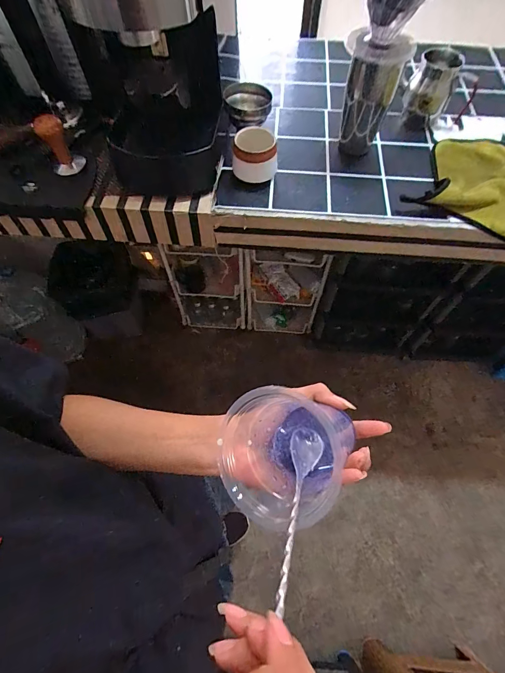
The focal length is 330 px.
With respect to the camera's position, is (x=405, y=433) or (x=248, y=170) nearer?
(x=248, y=170)

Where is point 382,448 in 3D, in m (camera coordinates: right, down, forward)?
(0.517, 0.445, 1.321)

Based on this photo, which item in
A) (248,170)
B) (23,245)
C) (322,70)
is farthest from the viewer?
(23,245)

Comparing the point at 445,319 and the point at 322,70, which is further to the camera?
the point at 445,319

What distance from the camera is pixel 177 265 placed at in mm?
1226

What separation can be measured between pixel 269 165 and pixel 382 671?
1.29 meters

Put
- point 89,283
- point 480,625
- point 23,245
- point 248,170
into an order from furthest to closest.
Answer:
point 89,283
point 23,245
point 480,625
point 248,170

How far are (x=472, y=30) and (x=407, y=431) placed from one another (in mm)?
1566

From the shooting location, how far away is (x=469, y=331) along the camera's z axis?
128.9 centimetres

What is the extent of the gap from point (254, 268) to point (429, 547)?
45.42 inches

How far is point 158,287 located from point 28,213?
35.15 inches

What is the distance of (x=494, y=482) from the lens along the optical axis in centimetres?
121.4

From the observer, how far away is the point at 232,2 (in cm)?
70.3

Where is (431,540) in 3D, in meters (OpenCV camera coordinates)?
(0.617, 0.705, 1.151)

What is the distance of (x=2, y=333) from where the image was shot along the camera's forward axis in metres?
1.25

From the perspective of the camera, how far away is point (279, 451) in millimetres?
292

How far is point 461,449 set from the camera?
4.239 ft

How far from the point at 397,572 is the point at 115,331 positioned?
139.8cm

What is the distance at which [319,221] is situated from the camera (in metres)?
0.56

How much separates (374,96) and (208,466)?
1.964 ft

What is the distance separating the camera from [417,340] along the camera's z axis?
1364 millimetres

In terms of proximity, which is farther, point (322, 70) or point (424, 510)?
point (424, 510)

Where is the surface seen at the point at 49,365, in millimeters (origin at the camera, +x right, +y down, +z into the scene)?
(-834, 118, 1369)
